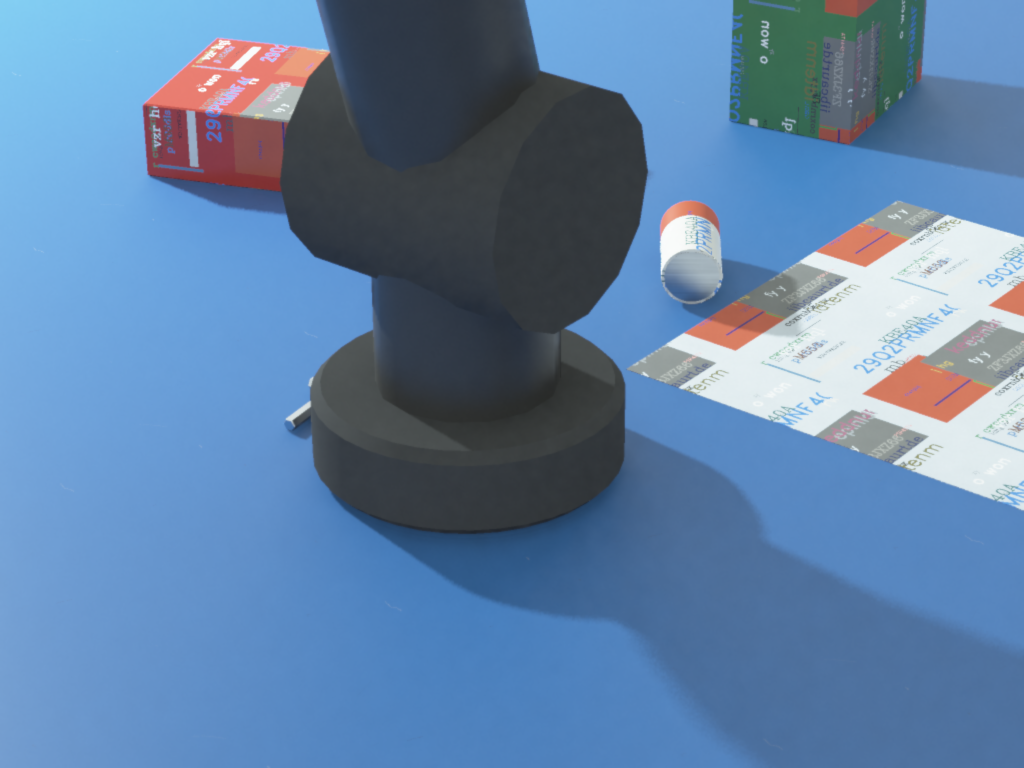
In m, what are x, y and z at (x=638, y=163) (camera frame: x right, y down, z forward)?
(0.046, -0.080, 1.008)

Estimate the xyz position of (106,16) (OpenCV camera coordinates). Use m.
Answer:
(-0.218, -0.198, 1.492)

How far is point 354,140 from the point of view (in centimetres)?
98.2

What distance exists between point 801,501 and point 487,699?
17.3 centimetres

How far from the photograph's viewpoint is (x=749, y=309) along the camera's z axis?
3.858 ft

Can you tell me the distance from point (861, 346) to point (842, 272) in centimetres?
7.0

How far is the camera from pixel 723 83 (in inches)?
55.18

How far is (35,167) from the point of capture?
1.31 m

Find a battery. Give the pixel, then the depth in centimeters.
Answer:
(690, 252), 116.9 centimeters

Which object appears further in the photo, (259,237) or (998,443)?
(259,237)

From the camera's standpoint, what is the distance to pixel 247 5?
1505 mm

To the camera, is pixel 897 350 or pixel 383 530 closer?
pixel 383 530

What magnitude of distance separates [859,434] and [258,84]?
1.238 feet

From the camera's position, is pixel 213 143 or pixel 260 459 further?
pixel 213 143

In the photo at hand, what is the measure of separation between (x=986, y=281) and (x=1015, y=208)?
0.08 metres

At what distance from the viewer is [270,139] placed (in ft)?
4.18

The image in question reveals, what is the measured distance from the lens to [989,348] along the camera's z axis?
3.749ft

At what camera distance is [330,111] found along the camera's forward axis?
0.99m
